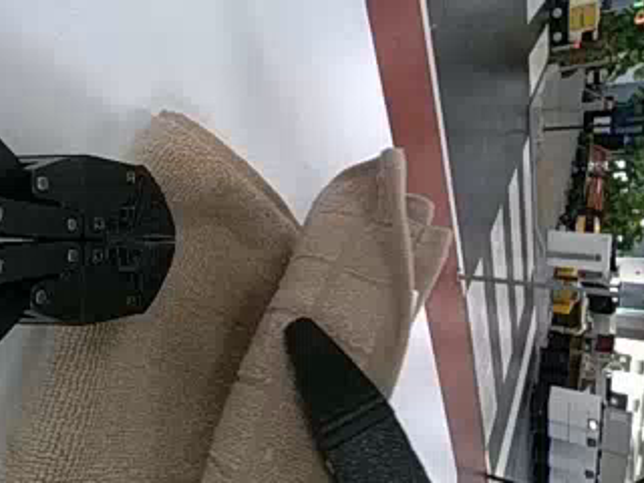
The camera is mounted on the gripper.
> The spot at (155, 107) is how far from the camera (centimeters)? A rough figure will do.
24 centimeters
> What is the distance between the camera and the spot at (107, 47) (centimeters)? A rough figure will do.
21 centimeters
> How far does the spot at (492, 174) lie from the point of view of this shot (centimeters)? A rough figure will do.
440 centimeters
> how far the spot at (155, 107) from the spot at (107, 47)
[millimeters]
36 millimeters
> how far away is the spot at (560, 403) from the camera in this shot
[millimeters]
7423 millimeters
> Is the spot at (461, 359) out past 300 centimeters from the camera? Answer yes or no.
yes
